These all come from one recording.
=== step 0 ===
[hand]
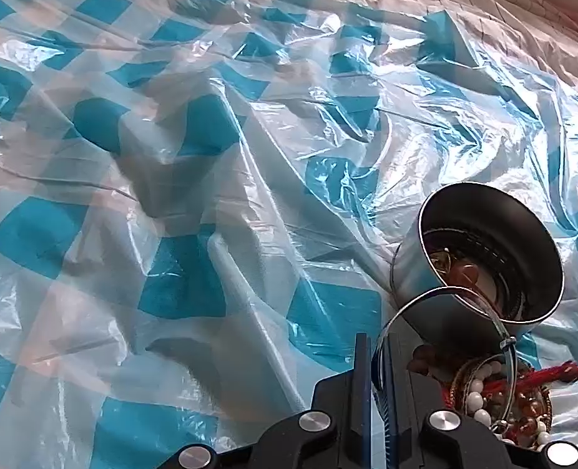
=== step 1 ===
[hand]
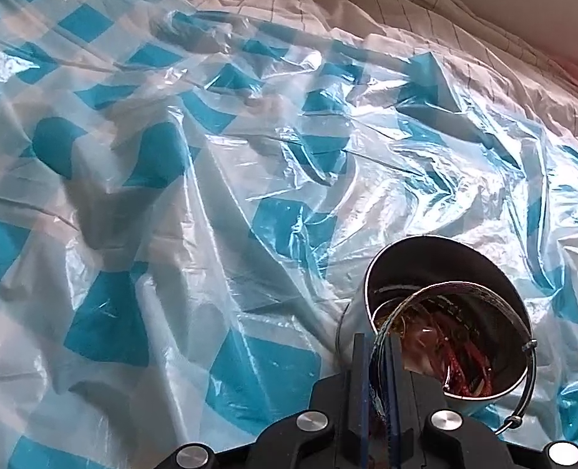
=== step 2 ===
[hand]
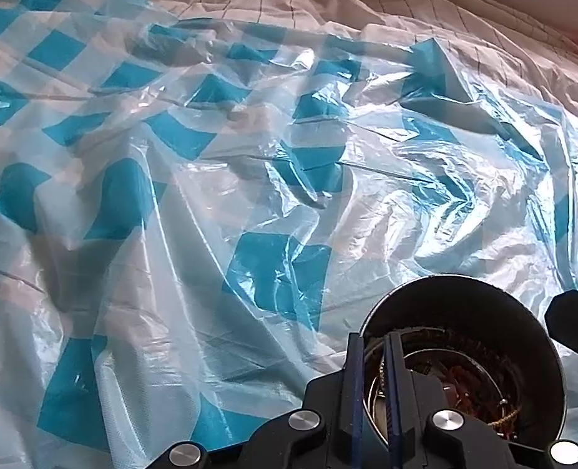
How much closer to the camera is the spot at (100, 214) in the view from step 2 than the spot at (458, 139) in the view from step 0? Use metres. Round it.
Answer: 0.12 m
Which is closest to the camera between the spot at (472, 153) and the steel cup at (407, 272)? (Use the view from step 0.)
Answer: the steel cup at (407, 272)
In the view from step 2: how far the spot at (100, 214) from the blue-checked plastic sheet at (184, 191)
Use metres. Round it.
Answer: 0.05 m
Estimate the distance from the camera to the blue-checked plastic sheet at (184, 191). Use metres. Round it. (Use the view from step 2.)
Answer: 0.23 m
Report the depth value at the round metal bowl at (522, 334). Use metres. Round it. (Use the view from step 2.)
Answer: 0.15 m
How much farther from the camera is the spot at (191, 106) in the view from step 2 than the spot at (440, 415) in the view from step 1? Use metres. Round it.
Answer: 0.27 m
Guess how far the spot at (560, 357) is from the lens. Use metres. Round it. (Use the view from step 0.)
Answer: 0.20 m
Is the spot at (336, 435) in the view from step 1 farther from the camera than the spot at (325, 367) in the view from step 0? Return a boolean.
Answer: false
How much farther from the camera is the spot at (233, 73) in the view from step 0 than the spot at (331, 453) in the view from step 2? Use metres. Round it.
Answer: 0.27 m
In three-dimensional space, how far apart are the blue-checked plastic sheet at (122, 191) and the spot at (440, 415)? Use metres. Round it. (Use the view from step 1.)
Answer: 0.22 m
